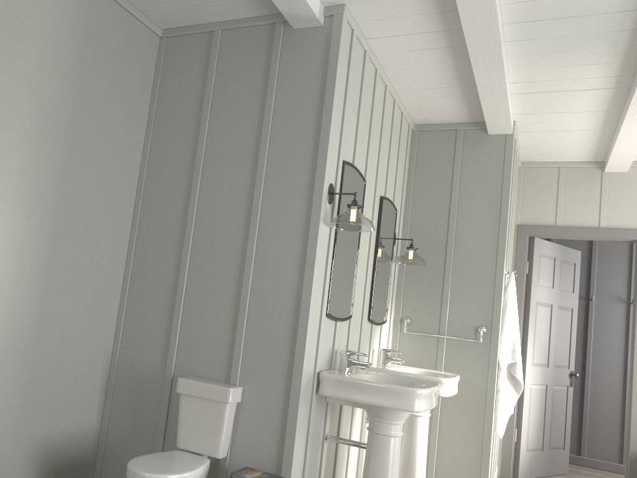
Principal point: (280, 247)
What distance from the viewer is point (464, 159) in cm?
422

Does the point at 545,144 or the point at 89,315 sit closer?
the point at 89,315

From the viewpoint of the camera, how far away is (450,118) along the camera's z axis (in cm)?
420

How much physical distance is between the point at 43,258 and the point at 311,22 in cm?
181

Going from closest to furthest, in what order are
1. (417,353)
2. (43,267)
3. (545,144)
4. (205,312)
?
(43,267)
(205,312)
(417,353)
(545,144)

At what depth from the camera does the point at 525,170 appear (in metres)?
4.99

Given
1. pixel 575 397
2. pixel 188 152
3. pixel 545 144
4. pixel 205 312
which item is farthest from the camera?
pixel 575 397

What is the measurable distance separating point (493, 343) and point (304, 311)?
192 cm

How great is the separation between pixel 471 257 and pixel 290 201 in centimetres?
190

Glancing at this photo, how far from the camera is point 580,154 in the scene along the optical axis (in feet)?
15.2

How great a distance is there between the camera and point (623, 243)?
5.71 metres

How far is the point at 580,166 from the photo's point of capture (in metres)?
4.79

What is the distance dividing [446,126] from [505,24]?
1.48 metres

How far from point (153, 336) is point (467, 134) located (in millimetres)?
2810

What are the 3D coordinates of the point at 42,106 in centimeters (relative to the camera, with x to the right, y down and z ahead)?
(-113, -67, 261)

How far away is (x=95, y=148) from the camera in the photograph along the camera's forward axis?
2.93m

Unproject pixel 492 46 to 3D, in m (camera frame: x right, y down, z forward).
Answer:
(1.12, -1.06, 2.90)

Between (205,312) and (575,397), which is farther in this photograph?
(575,397)

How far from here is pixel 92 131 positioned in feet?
9.54

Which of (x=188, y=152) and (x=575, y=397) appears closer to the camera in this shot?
(x=188, y=152)

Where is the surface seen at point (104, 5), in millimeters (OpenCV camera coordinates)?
(-934, -1286, 2926)

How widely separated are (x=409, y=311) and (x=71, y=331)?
8.14ft

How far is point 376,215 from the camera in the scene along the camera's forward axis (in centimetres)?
364
